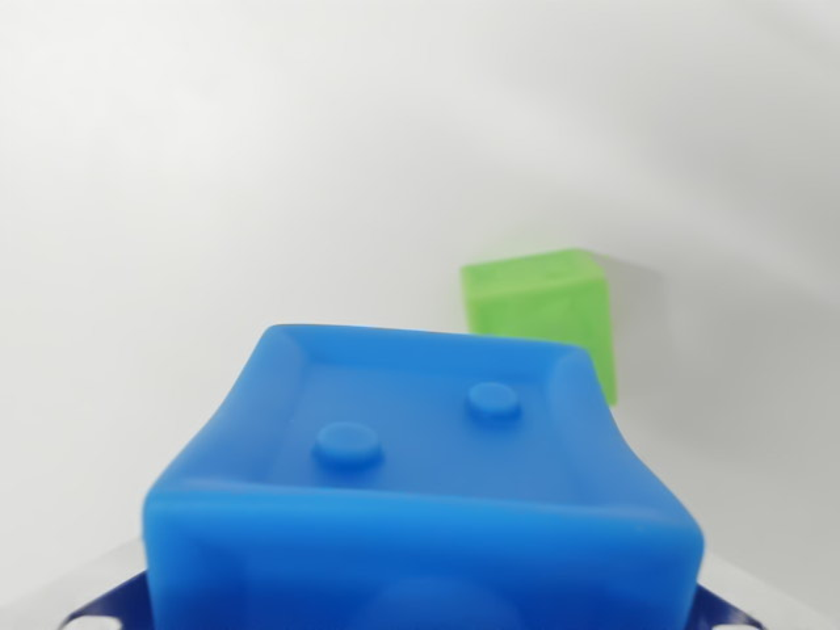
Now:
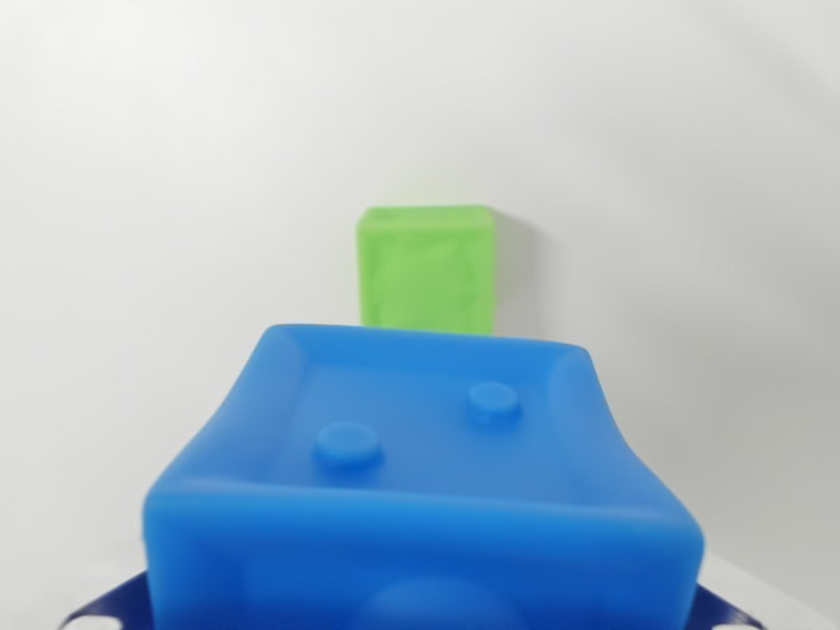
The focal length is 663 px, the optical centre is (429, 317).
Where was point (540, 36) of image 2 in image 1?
[618, 71]
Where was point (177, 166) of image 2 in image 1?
[269, 253]
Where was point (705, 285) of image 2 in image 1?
[819, 296]
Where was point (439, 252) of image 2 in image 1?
[552, 311]
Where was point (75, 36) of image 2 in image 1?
[155, 142]
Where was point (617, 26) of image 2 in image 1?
[698, 49]
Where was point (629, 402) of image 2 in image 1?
[752, 424]
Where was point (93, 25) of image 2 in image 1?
[172, 129]
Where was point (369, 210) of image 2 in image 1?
[463, 270]
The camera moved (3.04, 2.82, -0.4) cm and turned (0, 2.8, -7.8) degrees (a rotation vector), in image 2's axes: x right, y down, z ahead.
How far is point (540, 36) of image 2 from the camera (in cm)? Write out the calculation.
Match in image 1: (618, 71)
Lens distortion: small
Without the rotation = (618, 71) rotated by (0, -2.8, 7.8) degrees = (615, 100)
Shift in x = 615 - 540 = 75 px
Pixels from centre = 615 - 429 = 186 px
Depth = (focal length * move right - pixels from centre * move ahead) / shift = (663 * 3.04 - 186 * (-0.4)) / 75 = (2015.52 - (-74.4)) / 75 = 2089.92 / 75 = 27.9 cm
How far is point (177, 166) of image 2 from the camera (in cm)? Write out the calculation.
Match in image 1: (269, 253)
Lens distortion: small
Without the rotation = (269, 253) rotated by (0, -2.8, 7.8) degrees = (245, 229)
Shift in x = 245 - 177 = 68 px
Pixels from centre = 245 - 429 = -184 px
Depth = (focal length * move right - pixels from centre * move ahead) / shift = (663 * 3.04 - (-184) * (-0.4)) / 68 = (2015.52 - 73.6) / 68 = 1941.92 / 68 = 28.6 cm
